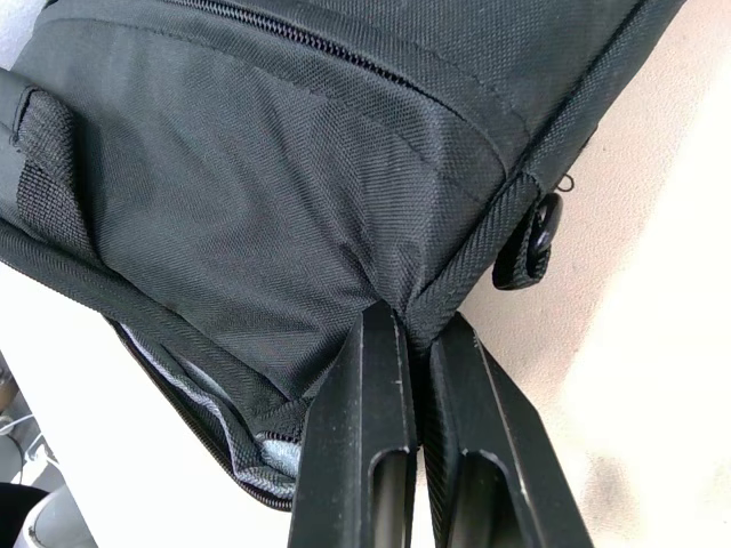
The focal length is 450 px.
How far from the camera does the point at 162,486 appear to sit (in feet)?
0.551

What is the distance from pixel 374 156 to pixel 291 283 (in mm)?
36

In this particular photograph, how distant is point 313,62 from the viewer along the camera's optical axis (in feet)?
0.293

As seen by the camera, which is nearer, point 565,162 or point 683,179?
point 565,162

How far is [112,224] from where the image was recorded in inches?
5.08

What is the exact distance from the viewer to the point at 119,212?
128 mm

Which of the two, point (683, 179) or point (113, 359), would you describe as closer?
point (683, 179)

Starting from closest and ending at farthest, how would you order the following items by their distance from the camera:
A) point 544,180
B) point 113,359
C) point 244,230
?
1. point 544,180
2. point 244,230
3. point 113,359

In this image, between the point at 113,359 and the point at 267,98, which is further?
the point at 113,359

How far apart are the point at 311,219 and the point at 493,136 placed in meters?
0.043

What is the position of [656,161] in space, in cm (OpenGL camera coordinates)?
(8.5, 3.2, -12.8)

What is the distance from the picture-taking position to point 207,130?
109mm

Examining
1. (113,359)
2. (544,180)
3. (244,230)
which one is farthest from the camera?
(113,359)

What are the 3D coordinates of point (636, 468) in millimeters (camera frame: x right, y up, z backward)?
(70, -51, -113)

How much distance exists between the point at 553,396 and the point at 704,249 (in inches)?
2.24

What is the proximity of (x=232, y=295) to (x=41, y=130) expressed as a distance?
7.9 centimetres

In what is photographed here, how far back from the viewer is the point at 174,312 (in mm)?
129

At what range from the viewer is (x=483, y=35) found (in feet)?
0.255

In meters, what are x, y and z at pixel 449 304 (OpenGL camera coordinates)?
(0.015, -0.006, -0.076)

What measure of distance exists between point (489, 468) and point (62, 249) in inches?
5.46

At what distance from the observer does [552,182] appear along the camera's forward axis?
0.261 feet

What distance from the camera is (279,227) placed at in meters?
0.104

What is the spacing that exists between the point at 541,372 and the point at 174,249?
4.22 inches
